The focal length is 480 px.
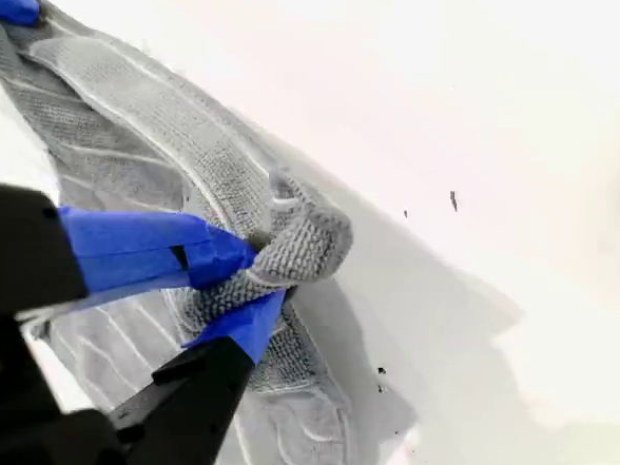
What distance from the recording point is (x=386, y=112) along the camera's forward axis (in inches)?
7.11

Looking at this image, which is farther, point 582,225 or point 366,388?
point 366,388

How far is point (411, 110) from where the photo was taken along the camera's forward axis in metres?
0.17

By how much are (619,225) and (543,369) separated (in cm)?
5.8

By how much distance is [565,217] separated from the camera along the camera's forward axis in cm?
15.5

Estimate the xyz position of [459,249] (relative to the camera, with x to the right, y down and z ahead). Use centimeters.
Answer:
(5.6, 0.6, 17.7)

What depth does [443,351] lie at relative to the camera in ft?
0.62

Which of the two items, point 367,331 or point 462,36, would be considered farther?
point 367,331

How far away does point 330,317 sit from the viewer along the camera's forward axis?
0.710 feet

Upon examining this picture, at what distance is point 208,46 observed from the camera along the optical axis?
221mm

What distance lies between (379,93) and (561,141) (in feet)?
0.22

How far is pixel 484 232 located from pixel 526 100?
47 millimetres

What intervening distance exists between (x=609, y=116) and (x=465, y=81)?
45mm

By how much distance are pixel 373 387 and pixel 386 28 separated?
5.84 inches

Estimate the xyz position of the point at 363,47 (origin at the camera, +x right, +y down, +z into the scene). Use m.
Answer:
(0.020, -0.070, 0.180)

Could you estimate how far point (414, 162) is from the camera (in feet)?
0.59

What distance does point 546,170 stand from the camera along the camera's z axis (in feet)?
0.51

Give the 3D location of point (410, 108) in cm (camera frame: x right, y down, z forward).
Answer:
(3.7, -4.6, 17.5)

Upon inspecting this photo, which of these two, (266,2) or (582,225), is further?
(266,2)

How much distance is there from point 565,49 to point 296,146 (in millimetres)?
105

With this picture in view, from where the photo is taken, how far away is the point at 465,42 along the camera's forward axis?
0.524 ft
